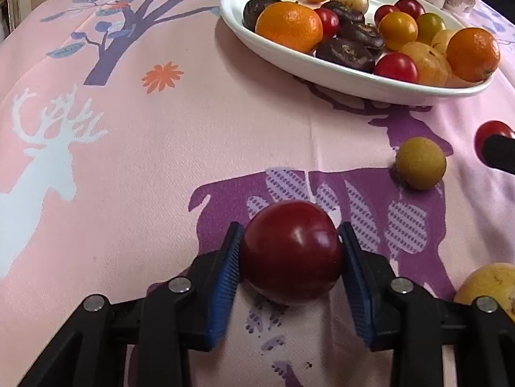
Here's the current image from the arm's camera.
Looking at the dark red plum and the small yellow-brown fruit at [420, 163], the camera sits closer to the dark red plum.
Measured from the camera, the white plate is 16 cm away.
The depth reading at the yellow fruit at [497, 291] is 9 cm.
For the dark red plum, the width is 4 cm.
